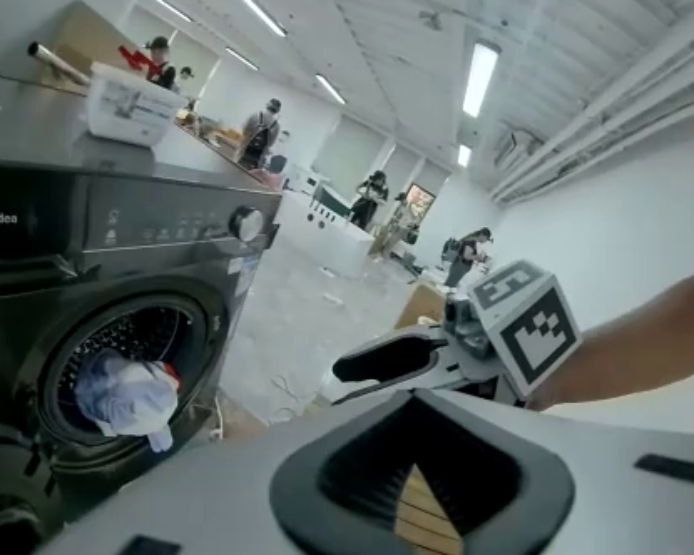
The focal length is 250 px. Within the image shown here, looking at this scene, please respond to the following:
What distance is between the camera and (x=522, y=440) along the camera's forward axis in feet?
0.180

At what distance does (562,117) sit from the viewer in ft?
5.141

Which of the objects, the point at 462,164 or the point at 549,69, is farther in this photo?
the point at 462,164

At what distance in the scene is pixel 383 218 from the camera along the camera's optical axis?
5.119m

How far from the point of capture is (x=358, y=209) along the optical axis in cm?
408.5

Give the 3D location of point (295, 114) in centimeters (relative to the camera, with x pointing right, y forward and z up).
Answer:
(-129.5, 513.0, 359.2)

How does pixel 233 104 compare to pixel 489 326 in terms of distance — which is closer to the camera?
pixel 489 326

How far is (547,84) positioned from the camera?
134.3 cm

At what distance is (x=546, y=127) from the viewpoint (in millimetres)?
1901

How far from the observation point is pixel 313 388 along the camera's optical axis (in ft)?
5.184

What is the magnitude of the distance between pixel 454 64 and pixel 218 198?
249.5 cm

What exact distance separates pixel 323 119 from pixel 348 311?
4462 millimetres

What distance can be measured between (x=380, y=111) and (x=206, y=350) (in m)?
5.447

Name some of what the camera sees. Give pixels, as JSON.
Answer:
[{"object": "washing machine", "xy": [69, 248]}]

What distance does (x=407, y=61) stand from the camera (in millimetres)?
2418

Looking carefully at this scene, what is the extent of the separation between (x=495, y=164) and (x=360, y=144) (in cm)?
285.5

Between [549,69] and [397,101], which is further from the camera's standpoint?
[397,101]

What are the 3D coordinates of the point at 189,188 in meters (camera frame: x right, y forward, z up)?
(-0.223, 0.328, 0.119)
